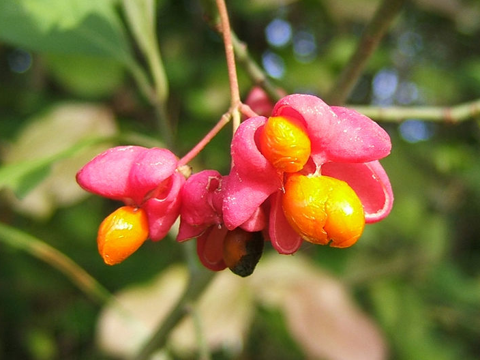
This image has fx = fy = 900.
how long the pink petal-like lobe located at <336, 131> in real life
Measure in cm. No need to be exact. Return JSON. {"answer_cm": 1}
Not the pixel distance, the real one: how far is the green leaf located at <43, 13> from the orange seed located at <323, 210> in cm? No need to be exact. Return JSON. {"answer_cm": 6}
